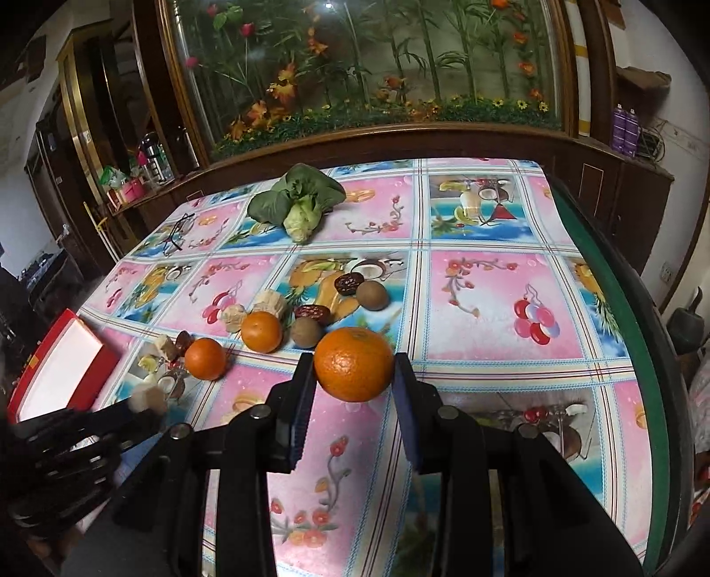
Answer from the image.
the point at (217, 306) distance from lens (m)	0.25
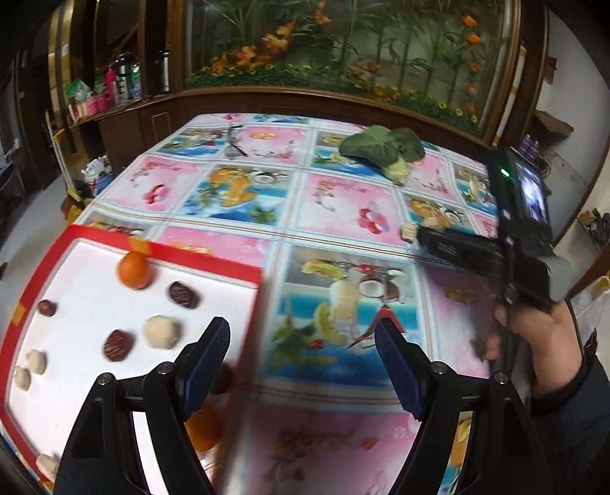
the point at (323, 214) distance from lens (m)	0.25
